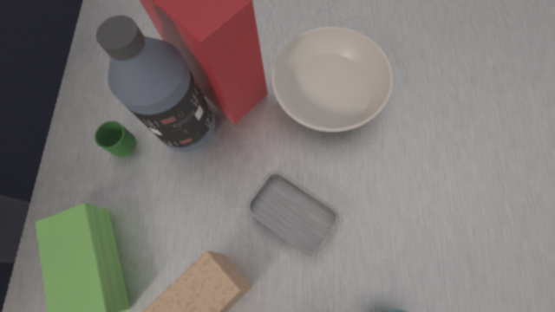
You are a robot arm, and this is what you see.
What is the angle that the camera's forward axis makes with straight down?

19°.

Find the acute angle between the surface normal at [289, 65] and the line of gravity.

55°.

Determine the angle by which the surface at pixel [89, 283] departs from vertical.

90°.

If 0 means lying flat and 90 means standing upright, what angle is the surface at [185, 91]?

90°.

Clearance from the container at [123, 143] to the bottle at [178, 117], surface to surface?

28 millimetres.

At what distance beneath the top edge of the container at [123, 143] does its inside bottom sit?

27 millimetres.

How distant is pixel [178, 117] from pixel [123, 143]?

96 millimetres.

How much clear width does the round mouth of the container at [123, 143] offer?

30 millimetres.

